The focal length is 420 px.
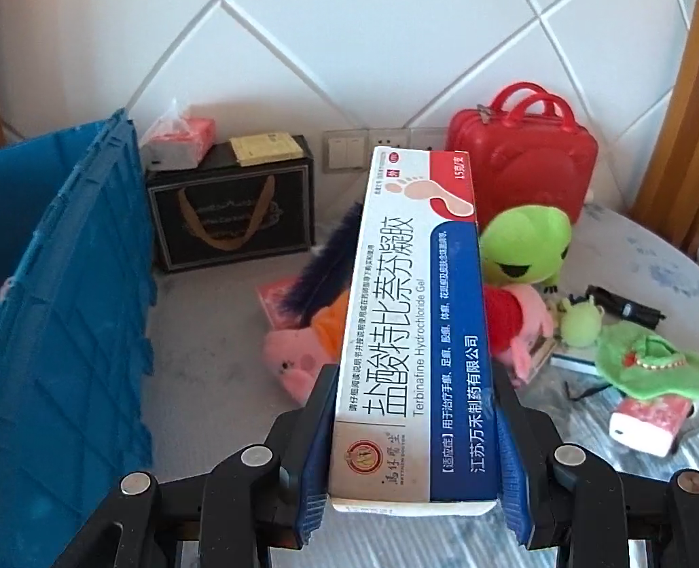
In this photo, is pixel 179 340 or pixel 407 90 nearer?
pixel 179 340

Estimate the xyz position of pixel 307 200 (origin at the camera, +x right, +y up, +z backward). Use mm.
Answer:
(-70, 133, -667)

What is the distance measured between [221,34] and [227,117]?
14.4cm

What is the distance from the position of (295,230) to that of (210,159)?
18.6 centimetres

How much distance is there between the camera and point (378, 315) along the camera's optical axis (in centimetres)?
11.2

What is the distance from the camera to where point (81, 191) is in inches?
12.49

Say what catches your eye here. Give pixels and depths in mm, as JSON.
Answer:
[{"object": "open blue crate", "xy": [63, 346], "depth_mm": 232}]

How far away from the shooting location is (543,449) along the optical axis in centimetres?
7.6

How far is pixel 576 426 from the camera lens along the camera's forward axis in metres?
0.460

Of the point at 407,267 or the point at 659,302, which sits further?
the point at 659,302

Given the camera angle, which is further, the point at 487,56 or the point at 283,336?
the point at 487,56

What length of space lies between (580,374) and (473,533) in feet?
0.944

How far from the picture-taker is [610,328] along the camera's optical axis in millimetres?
542

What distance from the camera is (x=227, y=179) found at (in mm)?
594

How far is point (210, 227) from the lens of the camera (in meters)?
0.638

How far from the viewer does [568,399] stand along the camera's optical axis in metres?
0.493

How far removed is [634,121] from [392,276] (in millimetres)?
1072

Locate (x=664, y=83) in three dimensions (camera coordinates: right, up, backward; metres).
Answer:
(0.790, 0.519, -0.756)
